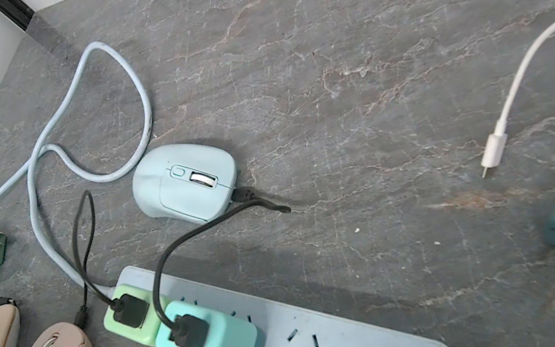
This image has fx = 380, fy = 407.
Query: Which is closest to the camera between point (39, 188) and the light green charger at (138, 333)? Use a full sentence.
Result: Comparing point (39, 188) and the light green charger at (138, 333), the smaller distance from the camera belongs to the light green charger at (138, 333).
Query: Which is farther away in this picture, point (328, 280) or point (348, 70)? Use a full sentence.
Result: Of the pair point (328, 280) and point (348, 70), the one farther out is point (348, 70).
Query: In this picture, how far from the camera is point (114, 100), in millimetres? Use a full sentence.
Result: From where the picture was taken, point (114, 100) is about 436 millimeters away.
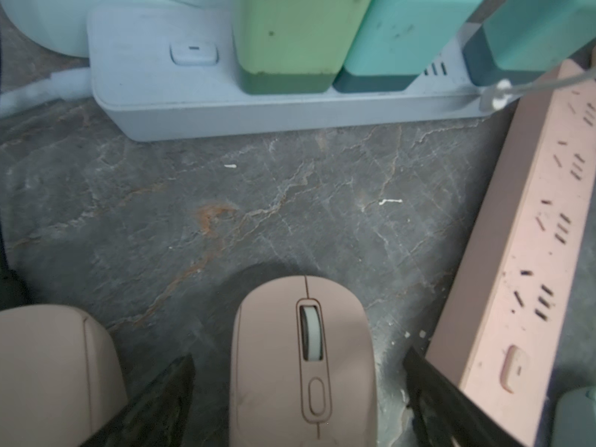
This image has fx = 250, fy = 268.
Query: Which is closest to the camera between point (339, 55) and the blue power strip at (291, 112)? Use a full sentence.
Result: Comparing point (339, 55) and the blue power strip at (291, 112), the smaller distance from the camera belongs to point (339, 55).
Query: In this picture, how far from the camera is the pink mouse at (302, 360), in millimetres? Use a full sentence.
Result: From where the picture was taken, the pink mouse at (302, 360) is about 90 millimeters away.
